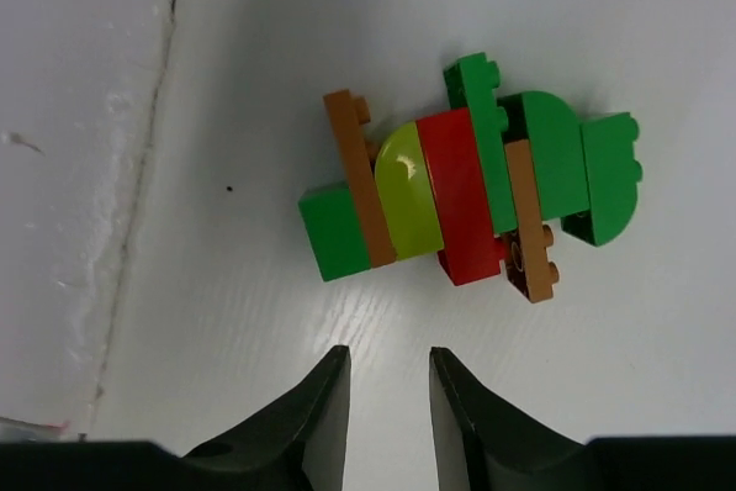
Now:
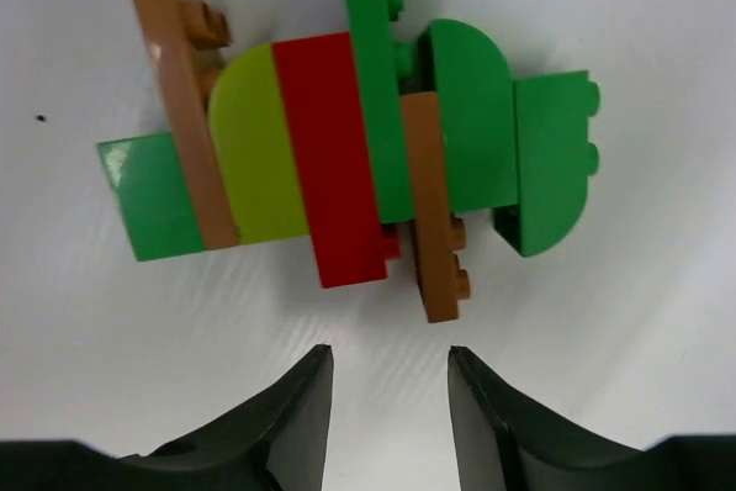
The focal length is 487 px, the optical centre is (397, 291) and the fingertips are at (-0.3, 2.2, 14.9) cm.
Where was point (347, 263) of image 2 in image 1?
[471, 266]
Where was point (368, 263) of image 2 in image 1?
[486, 264]
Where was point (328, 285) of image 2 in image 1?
[459, 283]
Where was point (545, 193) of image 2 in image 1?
[608, 199]
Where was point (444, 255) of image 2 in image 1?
[539, 252]
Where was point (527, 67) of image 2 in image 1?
[580, 104]
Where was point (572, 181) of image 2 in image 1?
[626, 188]
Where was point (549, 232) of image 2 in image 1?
[612, 227]
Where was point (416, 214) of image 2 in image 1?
[518, 225]
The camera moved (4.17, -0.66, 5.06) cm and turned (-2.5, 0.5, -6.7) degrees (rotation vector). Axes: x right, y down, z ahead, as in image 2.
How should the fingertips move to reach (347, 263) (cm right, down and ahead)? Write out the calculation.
Match in image 1: (471, 266)
Lens distortion: small
Without the rotation = (471, 266) rotated by (2.5, -0.5, 6.7) degrees = (471, 253)
Parallax in x = 471 - 347 = 124 px
Pixels from centre = 471 - 397 = 74 px
Depth = (focal length × move right - pixels from centre × move ahead) / parallax = (487 × 4.17 - 74 × 5.06) / 124 = (2030.79 - 374.44) / 124 = 1656.35 / 124 = 13.4 cm
Right of the camera = (x - centre x) × depth / focal length = (347 - 397) × 13.4 / 487 = -1.4 cm
Down from the camera = (y - centre y) × depth / focal length = (263 - 291) × 13.4 / 487 = -0.8 cm
From the fingertips = (right, down, depth) - fingertips = (-1.4, -0.8, 13.4) - (-0.3, 2.2, 14.9) = (-1.1, -3.0, -1.5) cm
Between the fingers? no
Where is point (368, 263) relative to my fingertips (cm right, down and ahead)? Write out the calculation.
Match in image 1: (486, 264)
Lens distortion: small
Without the rotation = (486, 264) rotated by (2.5, -0.5, 6.7) degrees = (486, 253)
Parallax in x = 486 - 368 = 118 px
Pixels from centre = 486 - 397 = 89 px
Depth = (focal length × move right - pixels from centre × move ahead) / parallax = (487 × 4.17 - 89 × 5.06) / 118 = (2030.79 - 450.34) / 118 = 1580.45 / 118 = 13.4 cm
Right of the camera = (x - centre x) × depth / focal length = (368 - 397) × 13.4 / 487 = -0.8 cm
Down from the camera = (y - centre y) × depth / focal length = (263 - 291) × 13.4 / 487 = -0.8 cm
From the fingertips = (right, down, depth) - fingertips = (-0.8, -0.8, 13.4) - (-0.3, 2.2, 14.9) = (-0.5, -3.0, -1.5) cm
Between the fingers? no
